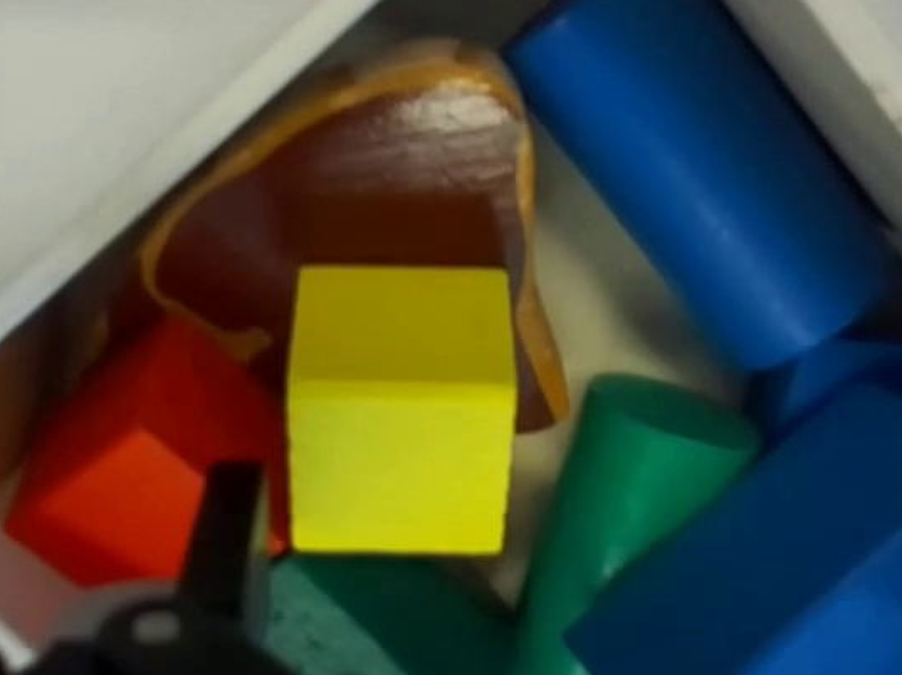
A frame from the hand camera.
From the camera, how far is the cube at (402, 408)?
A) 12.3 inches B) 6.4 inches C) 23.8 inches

B

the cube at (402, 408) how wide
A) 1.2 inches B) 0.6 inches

A

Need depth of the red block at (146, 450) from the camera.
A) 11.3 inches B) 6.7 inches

B

